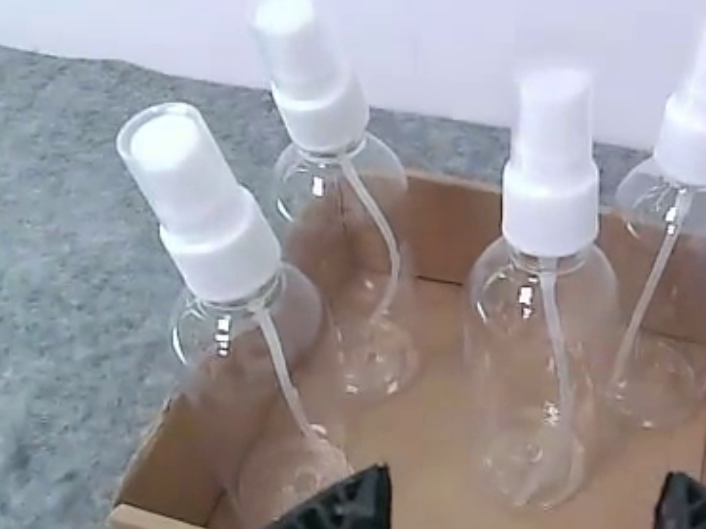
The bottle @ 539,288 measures 4.0 cm across.
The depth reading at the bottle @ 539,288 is 22.1 cm.
